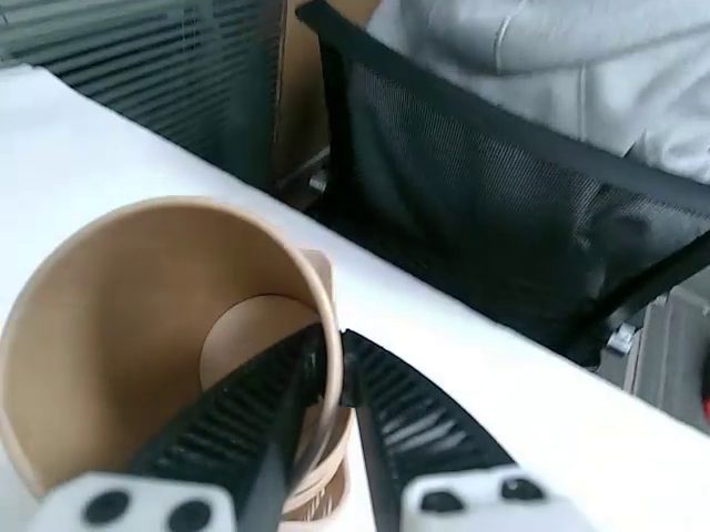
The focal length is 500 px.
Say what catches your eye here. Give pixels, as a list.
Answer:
- brown paper cup [156, 333]
- black mesh chair [499, 222]

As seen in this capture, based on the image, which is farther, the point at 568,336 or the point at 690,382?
the point at 690,382

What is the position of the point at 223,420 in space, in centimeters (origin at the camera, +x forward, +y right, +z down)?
(9.6, -2.4, 3.0)

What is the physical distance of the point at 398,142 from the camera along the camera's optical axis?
547 mm

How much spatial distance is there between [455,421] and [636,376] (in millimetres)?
1545

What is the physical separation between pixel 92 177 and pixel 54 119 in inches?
4.62

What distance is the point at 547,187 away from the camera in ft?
1.60

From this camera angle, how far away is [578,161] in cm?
44.2

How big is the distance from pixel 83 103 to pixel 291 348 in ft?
1.98

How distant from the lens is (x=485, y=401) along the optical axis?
0.41 metres

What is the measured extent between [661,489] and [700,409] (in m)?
1.23

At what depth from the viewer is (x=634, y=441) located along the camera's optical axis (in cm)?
41.0

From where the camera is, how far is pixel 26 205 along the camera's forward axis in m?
0.48

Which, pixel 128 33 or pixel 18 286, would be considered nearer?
pixel 18 286

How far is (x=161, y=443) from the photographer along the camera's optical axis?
8.9 cm

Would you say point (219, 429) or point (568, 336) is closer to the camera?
point (219, 429)

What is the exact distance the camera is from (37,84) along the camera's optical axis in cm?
61.3

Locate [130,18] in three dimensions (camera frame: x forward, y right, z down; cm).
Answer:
(68.3, -29.5, -32.7)
